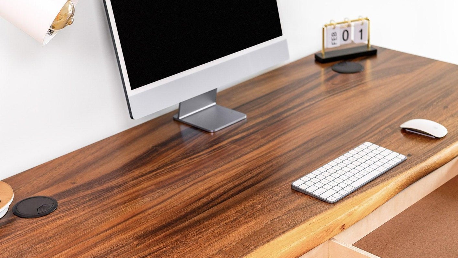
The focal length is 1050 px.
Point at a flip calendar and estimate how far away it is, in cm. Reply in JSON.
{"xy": [346, 39], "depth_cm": 289.5}
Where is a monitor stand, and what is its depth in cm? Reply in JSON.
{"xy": [207, 113], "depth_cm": 250.2}
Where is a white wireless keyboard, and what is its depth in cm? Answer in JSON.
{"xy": [347, 172], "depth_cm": 222.9}
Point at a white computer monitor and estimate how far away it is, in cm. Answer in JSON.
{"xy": [191, 18], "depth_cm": 233.6}
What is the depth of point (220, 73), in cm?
242.6
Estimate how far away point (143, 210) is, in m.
2.13
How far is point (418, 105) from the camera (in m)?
2.55
